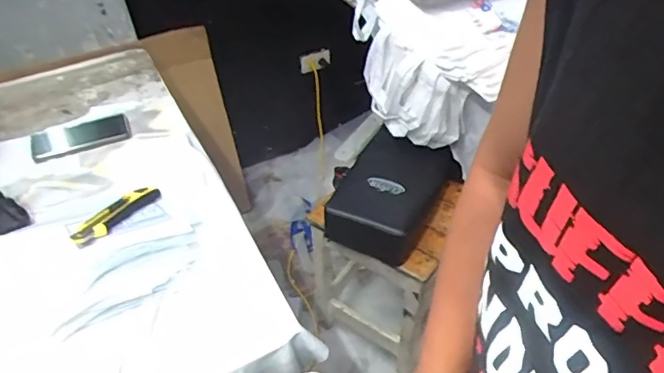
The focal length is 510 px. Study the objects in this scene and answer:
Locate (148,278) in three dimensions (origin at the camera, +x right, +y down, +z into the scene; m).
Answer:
(-0.237, 0.118, 0.654)

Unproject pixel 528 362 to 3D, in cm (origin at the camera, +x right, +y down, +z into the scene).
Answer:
(10.5, 9.4, 27.0)

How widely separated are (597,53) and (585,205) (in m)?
0.063

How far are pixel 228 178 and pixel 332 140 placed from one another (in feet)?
1.449

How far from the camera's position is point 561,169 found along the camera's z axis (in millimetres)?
227

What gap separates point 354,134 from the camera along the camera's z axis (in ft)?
6.684

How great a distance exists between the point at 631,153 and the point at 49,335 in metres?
0.662

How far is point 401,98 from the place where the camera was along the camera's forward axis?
3.688 feet

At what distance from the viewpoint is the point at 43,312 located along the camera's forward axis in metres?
0.628

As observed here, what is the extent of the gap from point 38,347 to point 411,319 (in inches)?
32.10

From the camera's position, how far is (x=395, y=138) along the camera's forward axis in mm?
1213

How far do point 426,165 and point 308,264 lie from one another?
649mm

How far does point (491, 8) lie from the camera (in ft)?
3.716

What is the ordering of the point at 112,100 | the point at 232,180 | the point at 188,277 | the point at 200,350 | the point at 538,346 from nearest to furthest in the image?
1. the point at 538,346
2. the point at 200,350
3. the point at 188,277
4. the point at 112,100
5. the point at 232,180

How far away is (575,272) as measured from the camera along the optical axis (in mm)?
230

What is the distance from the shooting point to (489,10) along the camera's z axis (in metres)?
1.135

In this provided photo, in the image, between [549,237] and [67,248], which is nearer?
[549,237]

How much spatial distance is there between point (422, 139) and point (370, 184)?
0.535 feet

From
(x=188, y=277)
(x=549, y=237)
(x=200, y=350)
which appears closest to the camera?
(x=549, y=237)

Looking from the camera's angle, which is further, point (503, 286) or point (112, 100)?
point (112, 100)

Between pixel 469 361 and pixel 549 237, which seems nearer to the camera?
pixel 549 237

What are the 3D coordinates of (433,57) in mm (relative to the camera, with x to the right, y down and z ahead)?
(207, -262, 1034)

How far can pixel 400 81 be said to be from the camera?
1095 mm
